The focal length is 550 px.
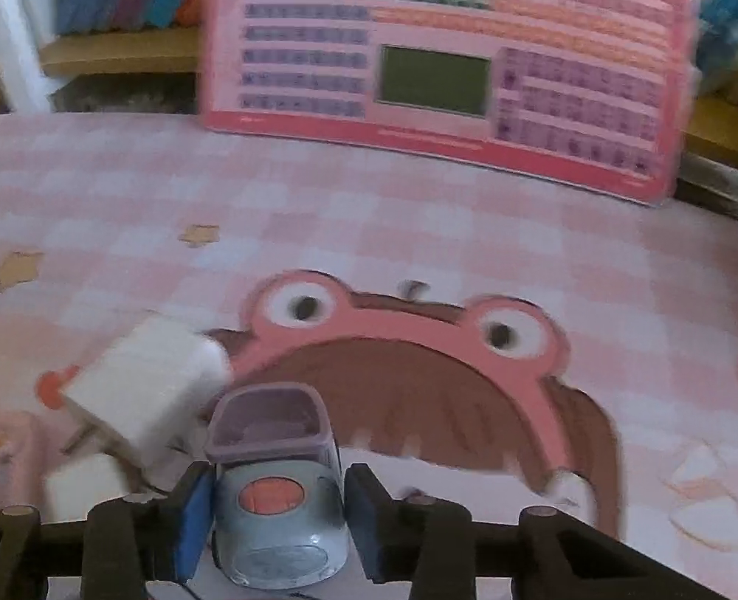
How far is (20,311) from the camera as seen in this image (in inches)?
9.49

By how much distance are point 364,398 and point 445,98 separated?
20.3cm

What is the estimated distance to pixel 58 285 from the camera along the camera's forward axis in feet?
0.84

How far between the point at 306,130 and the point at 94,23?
290 millimetres

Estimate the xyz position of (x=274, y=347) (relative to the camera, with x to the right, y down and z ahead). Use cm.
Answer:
(-4.0, 2.0, 22.8)

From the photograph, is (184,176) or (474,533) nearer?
(474,533)

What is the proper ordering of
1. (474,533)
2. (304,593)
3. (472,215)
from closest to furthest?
(474,533), (304,593), (472,215)

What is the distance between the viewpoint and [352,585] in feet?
0.52

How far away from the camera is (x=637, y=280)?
0.873 ft

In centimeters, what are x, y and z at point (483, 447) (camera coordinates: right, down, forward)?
(4.4, 5.4, 19.8)

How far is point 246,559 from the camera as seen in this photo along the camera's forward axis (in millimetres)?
113

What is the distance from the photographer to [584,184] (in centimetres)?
31.8

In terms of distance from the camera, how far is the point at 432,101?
324mm

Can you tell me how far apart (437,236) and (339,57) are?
5.45 inches

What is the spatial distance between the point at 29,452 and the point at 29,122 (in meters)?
0.37

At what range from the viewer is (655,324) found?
0.24m

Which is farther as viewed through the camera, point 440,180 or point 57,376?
point 440,180

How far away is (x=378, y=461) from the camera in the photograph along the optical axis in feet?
0.63

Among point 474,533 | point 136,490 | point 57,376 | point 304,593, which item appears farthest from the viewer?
point 57,376

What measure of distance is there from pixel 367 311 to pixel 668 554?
0.16 meters

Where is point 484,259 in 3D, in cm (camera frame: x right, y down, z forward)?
(5.8, -2.1, 27.2)

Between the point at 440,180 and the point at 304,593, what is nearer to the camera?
the point at 304,593

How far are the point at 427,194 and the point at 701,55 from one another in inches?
10.20
